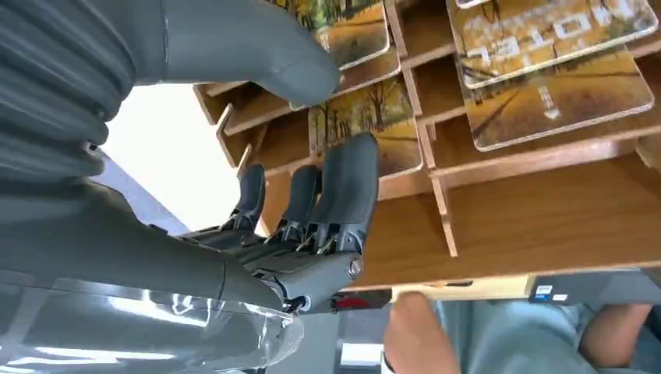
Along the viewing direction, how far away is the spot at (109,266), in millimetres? 66 mm.
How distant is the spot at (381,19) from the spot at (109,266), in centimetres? 13.7 cm.
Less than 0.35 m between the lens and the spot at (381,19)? Yes.
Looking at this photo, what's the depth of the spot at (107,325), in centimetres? 6.7 cm.
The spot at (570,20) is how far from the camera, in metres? 0.113 m.
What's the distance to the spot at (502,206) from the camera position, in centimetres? 19.6 cm.
